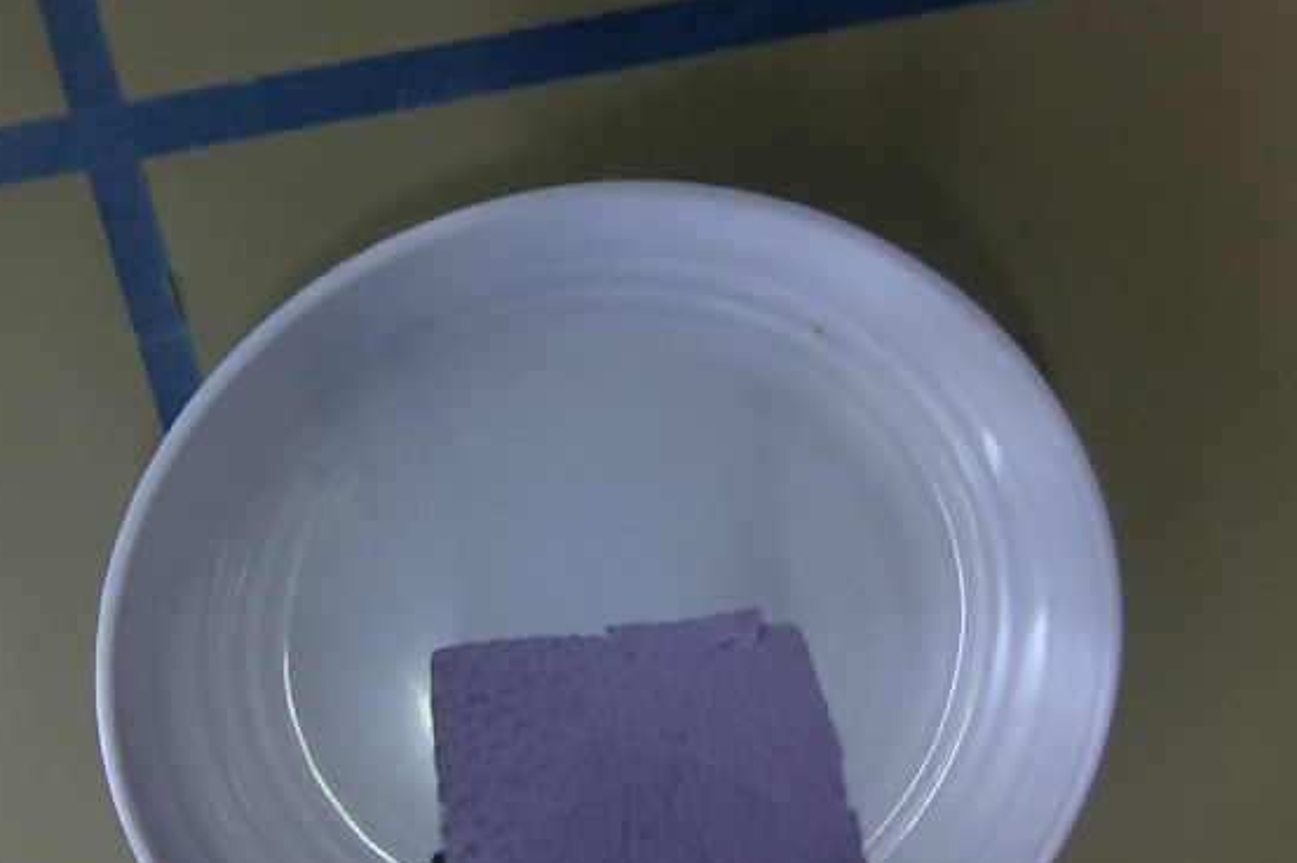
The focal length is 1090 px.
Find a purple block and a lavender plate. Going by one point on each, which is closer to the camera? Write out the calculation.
Purple block: pixel (643, 782), depth: about 13.9 cm
Lavender plate: pixel (571, 381), depth: about 21.3 cm
Comparison: 13.9 < 21.3
Answer: purple block
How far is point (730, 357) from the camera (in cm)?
21.3
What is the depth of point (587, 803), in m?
0.136
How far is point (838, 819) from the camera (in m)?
0.134
